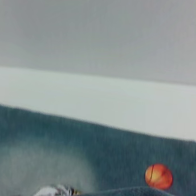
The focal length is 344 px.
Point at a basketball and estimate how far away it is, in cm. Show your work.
Position in the image: (158, 175)
Edges: (145, 176), (172, 176)
Apparent size = 172 - 145 = 27 px
Real size ≈ 2.7 cm
Depth = focal length × real size / apparent size = 344 × 2.7 / 27 = 34.4 cm
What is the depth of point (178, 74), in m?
0.46
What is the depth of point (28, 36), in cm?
47.3
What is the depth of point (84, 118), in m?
0.43
